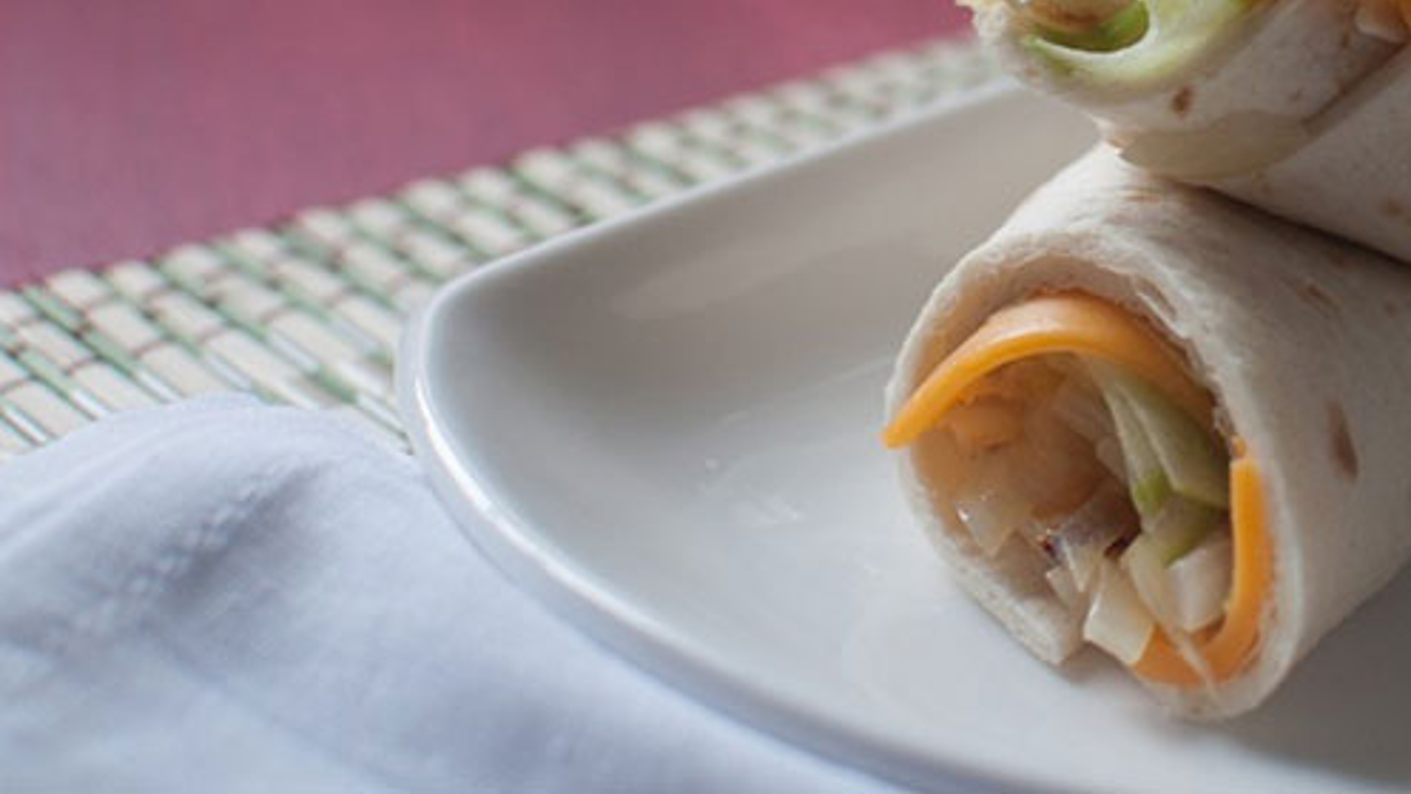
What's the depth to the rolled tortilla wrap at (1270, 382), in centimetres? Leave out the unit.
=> 39.8
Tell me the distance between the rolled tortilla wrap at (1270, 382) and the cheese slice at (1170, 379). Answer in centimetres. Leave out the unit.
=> 1.1
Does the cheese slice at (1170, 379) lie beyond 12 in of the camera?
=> Yes
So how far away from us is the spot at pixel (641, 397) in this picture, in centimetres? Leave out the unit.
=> 42.6
